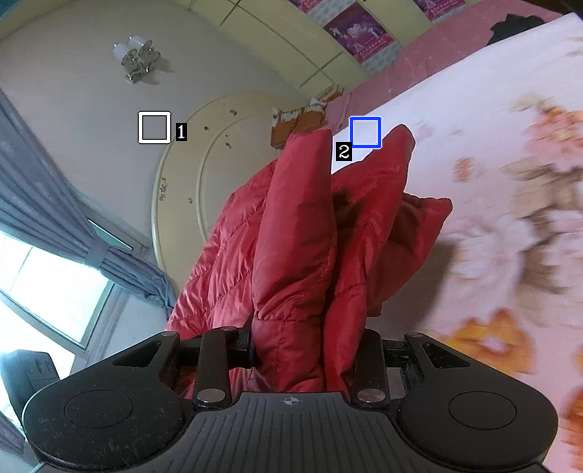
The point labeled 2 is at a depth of 43.9 cm.
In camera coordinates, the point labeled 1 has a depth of 119.0 cm.
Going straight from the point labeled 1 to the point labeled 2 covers 121.9 cm.
